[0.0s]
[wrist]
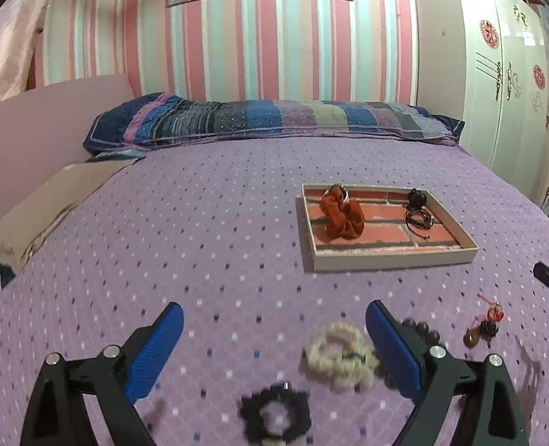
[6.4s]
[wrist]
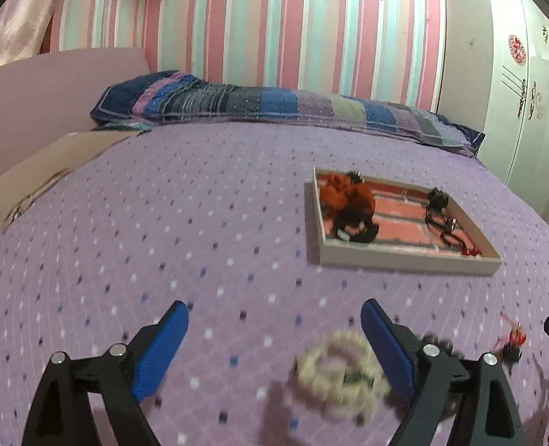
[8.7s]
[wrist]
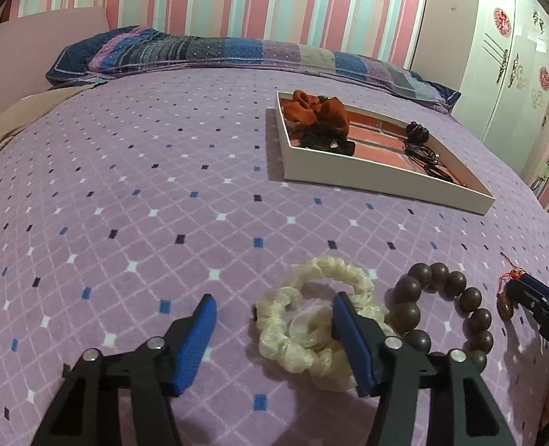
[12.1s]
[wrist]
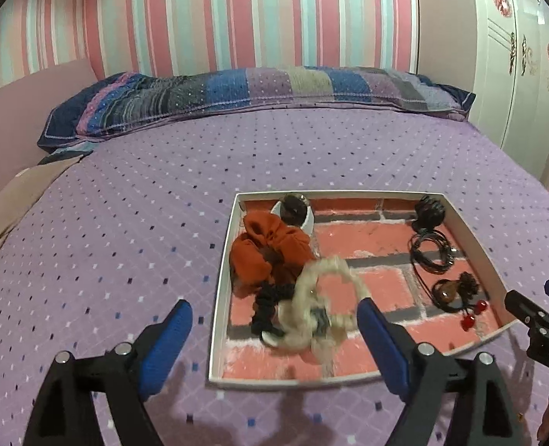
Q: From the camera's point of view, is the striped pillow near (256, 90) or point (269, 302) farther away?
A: My answer is the striped pillow near (256, 90).
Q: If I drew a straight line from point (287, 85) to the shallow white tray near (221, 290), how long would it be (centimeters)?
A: Best guess: 84.2 cm.
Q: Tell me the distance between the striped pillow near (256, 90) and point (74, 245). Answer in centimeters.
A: The distance is about 78.4 cm.
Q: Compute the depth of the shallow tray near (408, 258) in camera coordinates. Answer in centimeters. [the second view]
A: About 26.2 cm from the camera.
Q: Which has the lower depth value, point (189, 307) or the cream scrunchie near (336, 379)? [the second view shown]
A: Going with the cream scrunchie near (336, 379).
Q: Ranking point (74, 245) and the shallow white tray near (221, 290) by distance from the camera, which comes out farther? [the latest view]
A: I'd go with point (74, 245).
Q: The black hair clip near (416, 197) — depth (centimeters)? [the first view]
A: I'd say 47.9 cm.
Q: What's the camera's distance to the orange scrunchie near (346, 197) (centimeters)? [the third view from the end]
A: Close to 35.6 cm.
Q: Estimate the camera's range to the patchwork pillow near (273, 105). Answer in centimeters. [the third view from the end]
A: It's roughly 98.2 cm from the lens.
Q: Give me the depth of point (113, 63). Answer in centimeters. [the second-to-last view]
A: Looks like 71.4 cm.
